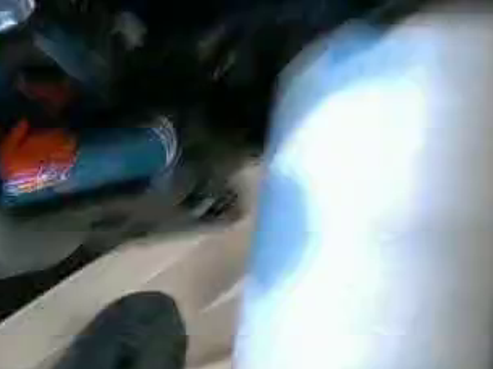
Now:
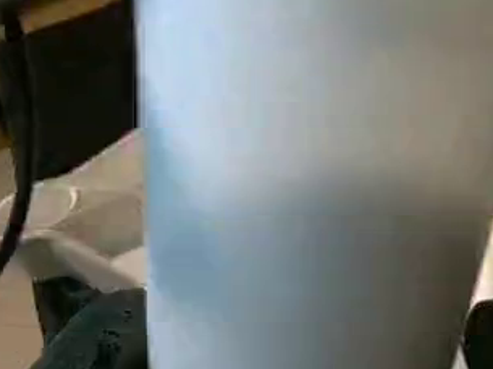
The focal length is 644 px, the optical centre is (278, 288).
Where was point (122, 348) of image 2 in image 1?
on the gripper
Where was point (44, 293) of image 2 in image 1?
out of view
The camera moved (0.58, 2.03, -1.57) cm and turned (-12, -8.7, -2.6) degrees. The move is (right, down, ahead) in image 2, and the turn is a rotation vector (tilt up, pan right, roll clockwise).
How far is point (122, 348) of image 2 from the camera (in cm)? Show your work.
In image 1: it moves with the camera, so can't triangulate
Estimated depth: about 8.2 cm
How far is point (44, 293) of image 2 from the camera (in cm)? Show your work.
In image 1: out of view, so can't triangulate
Estimated depth: about 36.1 cm
